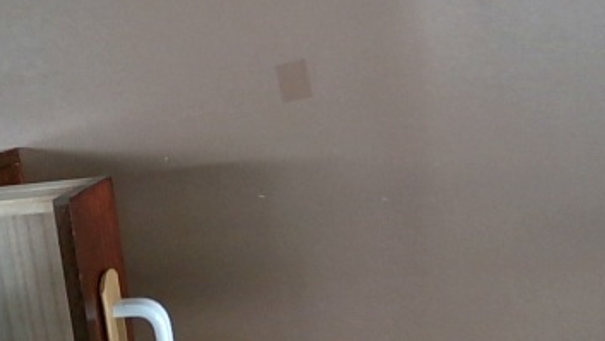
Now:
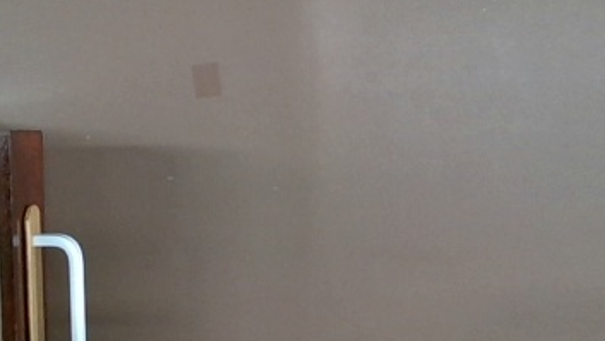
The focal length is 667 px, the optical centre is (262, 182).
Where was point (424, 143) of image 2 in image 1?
[562, 130]
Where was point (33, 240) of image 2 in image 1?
[112, 312]
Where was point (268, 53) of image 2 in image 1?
[363, 42]
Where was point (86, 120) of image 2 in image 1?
[162, 140]
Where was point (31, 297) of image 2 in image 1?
out of view
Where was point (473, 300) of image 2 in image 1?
out of view
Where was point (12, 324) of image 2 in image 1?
out of view
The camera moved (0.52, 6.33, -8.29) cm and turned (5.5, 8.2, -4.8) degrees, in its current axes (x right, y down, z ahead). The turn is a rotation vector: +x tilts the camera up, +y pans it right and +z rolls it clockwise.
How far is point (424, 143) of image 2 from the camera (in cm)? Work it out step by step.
Match in image 1: (562, 130)
Lens distortion: small
With the camera's turn undone = (562, 130) rotated by (-5.5, -8.2, 4.8) degrees = (454, 215)
Disparity in y = 215 - 143 = 72 px
Pixels from centre = 215 - 182 = 33 px
Depth = (focal length · move down - pixels from centre · move ahead) / disparity = (667 · 6.33 - 33 · (-8.29)) / 72 = (4222.11 - (-273.57)) / 72 = 4495.68 / 72 = 62.4 cm
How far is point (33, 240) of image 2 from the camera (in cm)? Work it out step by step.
Match in image 1: (112, 312)
Lens distortion: small
With the camera's turn undone = (112, 312) rotated by (-5.5, -8.2, 4.8) degrees = (-11, 369)
Disparity in y = 369 - 240 = 129 px
Pixels from centre = 369 - 182 = 187 px
Depth = (focal length · move down - pixels from centre · move ahead) / disparity = (667 · 6.33 - 187 · (-8.29)) / 129 = (4222.11 - (-1550.23)) / 129 = 5772.34 / 129 = 44.7 cm
